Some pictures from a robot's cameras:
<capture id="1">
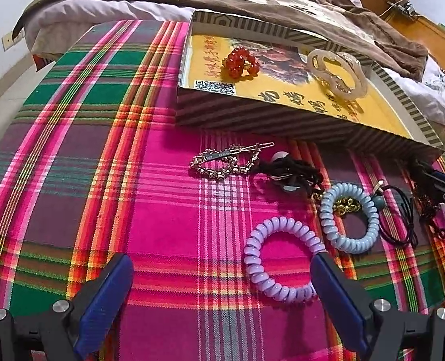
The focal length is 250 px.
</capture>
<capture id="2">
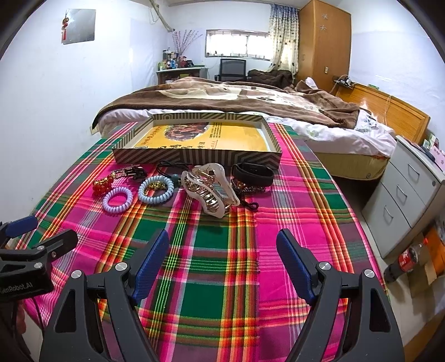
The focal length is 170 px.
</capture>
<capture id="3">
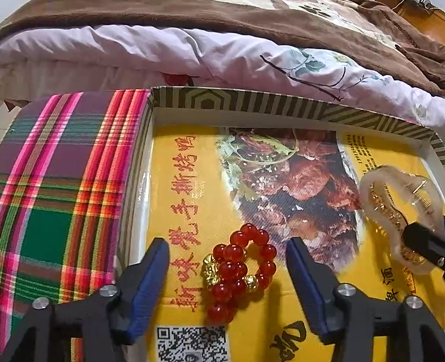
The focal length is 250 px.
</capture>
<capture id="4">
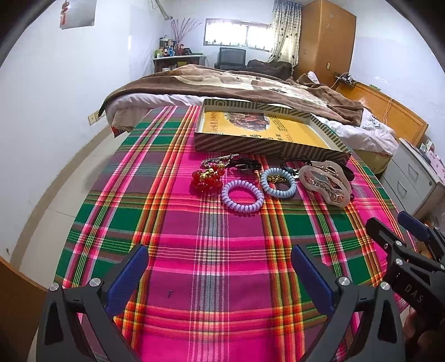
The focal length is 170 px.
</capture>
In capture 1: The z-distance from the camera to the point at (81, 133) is 0.163 m.
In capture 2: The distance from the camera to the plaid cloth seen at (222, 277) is 0.151 m.
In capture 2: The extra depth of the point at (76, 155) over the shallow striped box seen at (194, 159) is 0.807 m.
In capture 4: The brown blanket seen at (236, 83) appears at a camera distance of 1.009 m.
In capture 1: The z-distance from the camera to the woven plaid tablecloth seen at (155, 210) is 0.139 m.
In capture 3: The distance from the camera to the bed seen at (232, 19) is 0.482 m.
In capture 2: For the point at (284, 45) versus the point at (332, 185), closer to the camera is the point at (332, 185).
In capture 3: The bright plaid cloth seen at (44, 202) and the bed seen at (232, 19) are 0.540 m apart.
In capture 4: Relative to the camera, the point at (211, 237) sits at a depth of 0.174 m.
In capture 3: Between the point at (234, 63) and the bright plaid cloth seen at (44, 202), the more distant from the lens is the point at (234, 63).
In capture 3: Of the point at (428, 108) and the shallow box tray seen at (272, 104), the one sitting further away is the point at (428, 108).
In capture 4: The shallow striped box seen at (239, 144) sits 0.275 m from the camera.
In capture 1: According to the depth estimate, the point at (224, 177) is 0.162 m from the camera.
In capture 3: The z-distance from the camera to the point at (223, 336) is 0.113 m.
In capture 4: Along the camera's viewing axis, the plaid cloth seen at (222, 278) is 0.144 m out.
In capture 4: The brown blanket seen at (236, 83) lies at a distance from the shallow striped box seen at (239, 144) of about 1.011 m.
